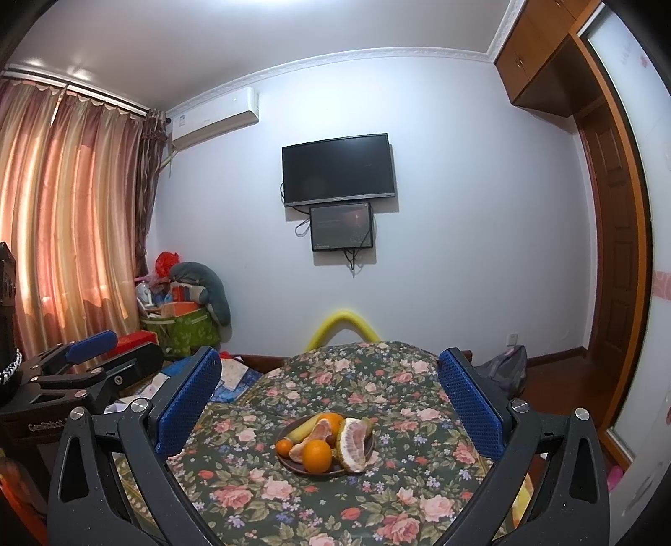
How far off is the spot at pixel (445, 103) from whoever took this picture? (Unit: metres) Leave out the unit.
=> 1.41
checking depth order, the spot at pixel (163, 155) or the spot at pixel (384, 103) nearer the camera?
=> spot at pixel (384, 103)
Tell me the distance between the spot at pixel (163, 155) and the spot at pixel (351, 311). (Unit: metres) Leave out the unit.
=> 2.25
